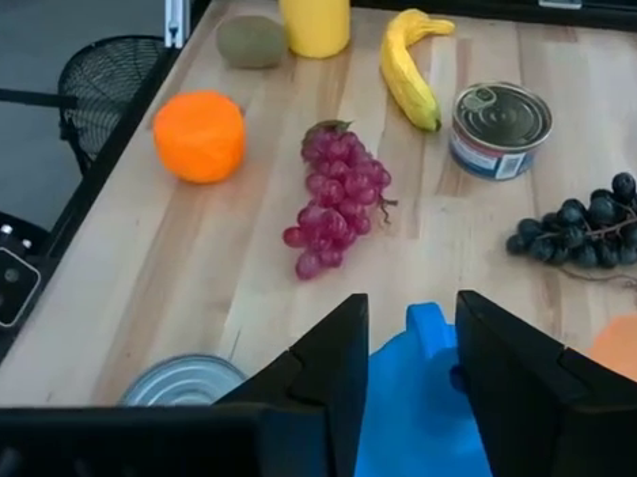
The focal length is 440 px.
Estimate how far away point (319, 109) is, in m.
0.440
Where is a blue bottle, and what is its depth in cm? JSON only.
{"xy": [419, 450], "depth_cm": 11.3}
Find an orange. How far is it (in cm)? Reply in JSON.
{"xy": [198, 131], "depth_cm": 34.4}
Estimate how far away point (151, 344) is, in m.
0.306
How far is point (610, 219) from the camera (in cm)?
33.5
